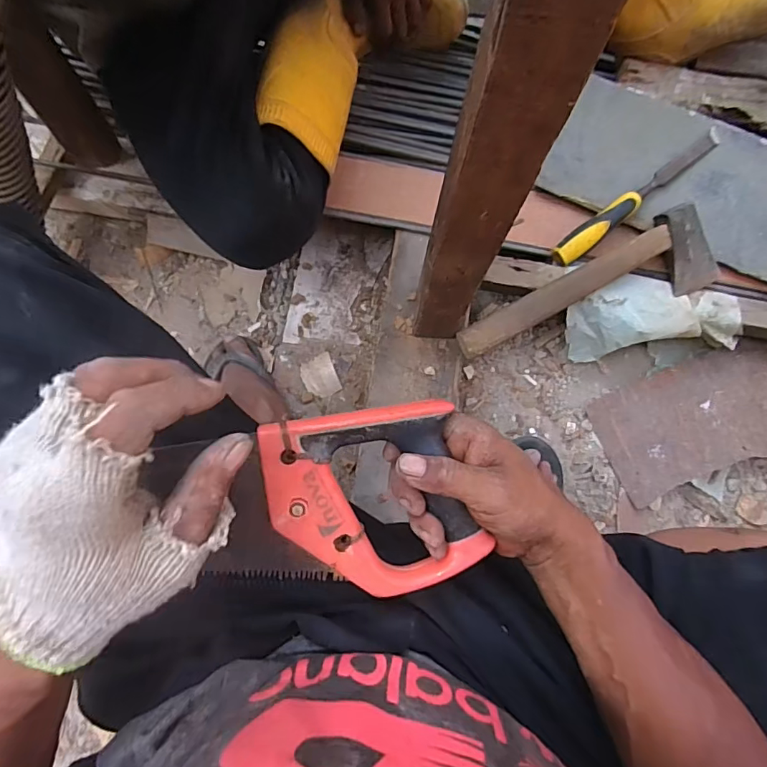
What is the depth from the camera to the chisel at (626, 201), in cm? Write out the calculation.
Edge pixels: (554, 263), (715, 131)
Physical size parallel to the image plane ≈ 26.3 cm
Size in the image = √((715 − 554)² + (263 − 131)²) = 208 px
Focal length ≈ 500 px
Distance = focal length × physical size ÷ size in the image = 500 × 26.3 ÷ 208 = 63.2 cm
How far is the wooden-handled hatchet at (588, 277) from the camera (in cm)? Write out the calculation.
Edge pixels: (464, 358), (706, 237)
Physical size parallel to the image plane ≈ 33.9 cm
Size in the image = √((706 − 464)² + (358 − 237)²) = 271 px
Distance = focal length × physical size ÷ size in the image = 500 × 33.9 ÷ 271 = 62.5 cm
